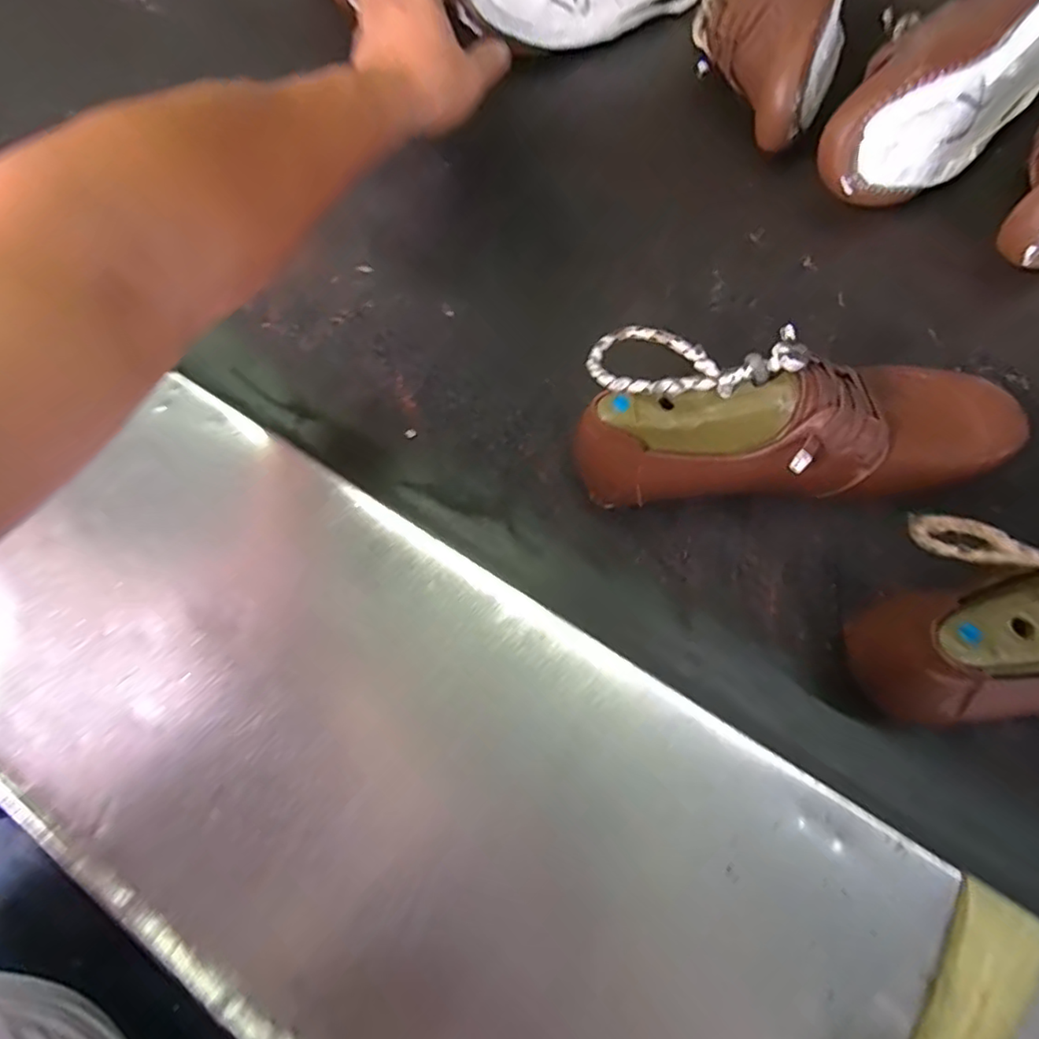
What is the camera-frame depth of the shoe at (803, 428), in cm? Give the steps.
Edges: (575, 431), (1025, 411)
Actual size across the line of sight ≈ 24.5 cm
Size in the image = √((1025 − 575)² + (431 − 411)²) = 450 px
Focal length ≈ 610 px
Distance = focal length × actual size / size in the image = 610 × 24.5 / 450 = 33.2 cm
